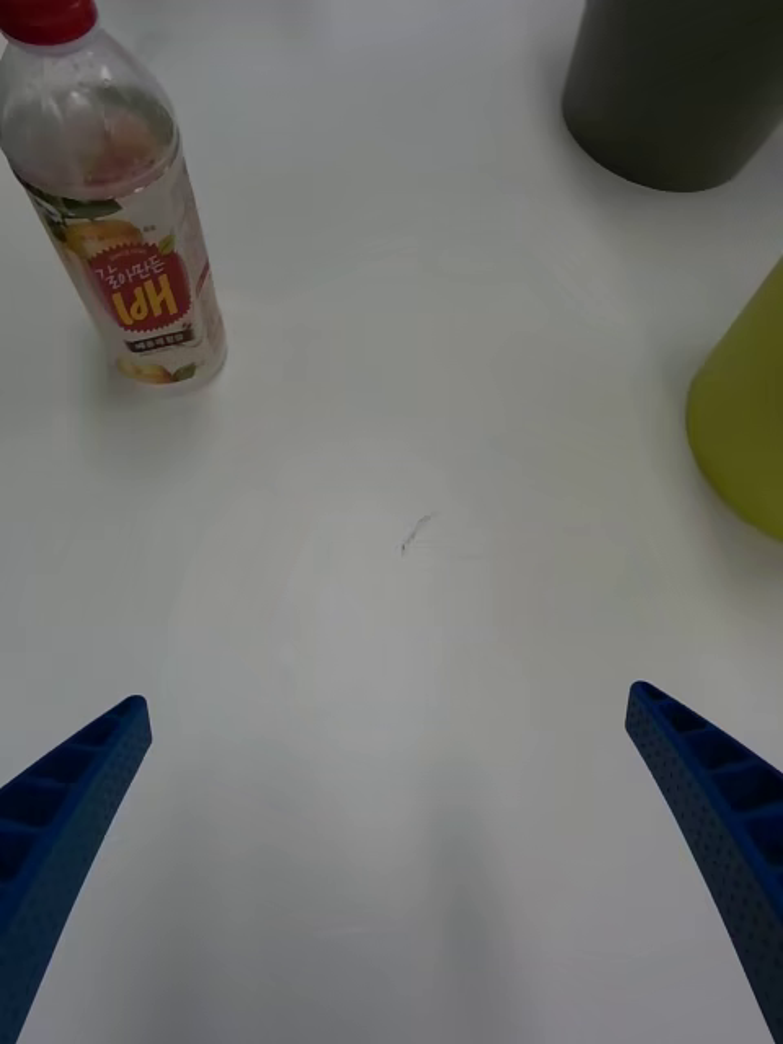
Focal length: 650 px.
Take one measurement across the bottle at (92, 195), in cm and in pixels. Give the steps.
Physical span: about 6.3 cm
Endpoints: (43, 220), (180, 152)
Span in pixels = sqrt((180 - 43)^2 + (220 - 152)^2) = 153 px
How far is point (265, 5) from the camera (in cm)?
49.7
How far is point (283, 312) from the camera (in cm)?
39.5
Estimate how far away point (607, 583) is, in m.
0.360
